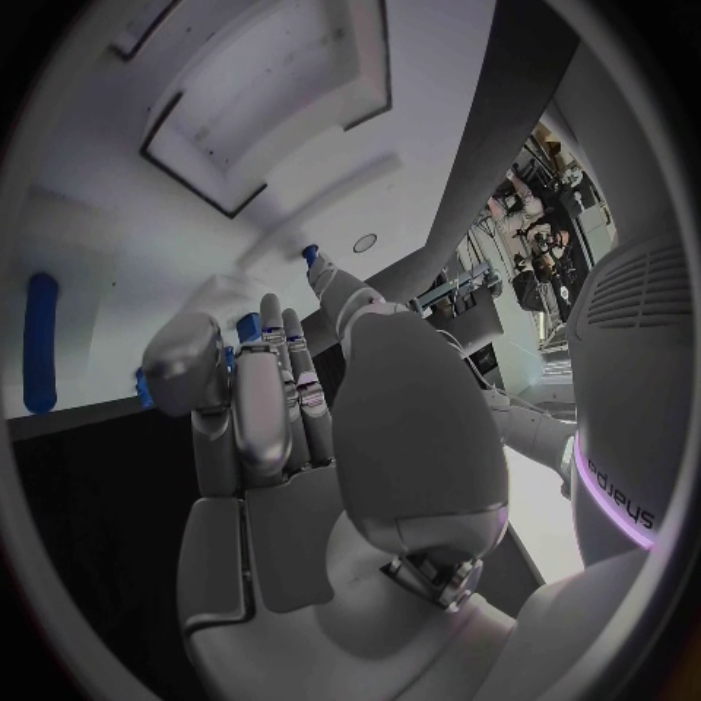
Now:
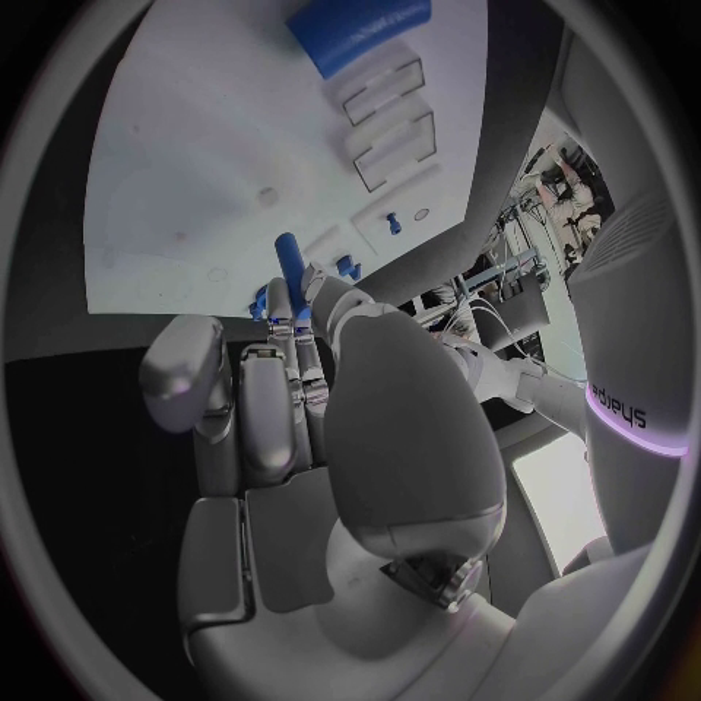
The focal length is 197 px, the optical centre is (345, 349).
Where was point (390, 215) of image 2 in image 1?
[307, 250]
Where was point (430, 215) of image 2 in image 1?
[378, 242]
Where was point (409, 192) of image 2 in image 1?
[340, 208]
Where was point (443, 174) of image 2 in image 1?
[402, 177]
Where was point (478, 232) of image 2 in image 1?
[439, 257]
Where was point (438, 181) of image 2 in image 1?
[393, 189]
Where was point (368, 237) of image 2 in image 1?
[279, 285]
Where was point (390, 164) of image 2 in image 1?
[272, 143]
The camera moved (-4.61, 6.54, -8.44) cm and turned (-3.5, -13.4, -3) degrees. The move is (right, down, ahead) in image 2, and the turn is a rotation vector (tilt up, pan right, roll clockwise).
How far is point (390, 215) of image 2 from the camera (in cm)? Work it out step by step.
Match in image 1: (307, 250)
Lens distortion: too large to triangulate
Estimated depth ≈ 21.0 cm
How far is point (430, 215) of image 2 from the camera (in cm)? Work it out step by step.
Match in image 1: (378, 242)
Lens distortion: too large to triangulate
Estimated depth ≈ 24.3 cm
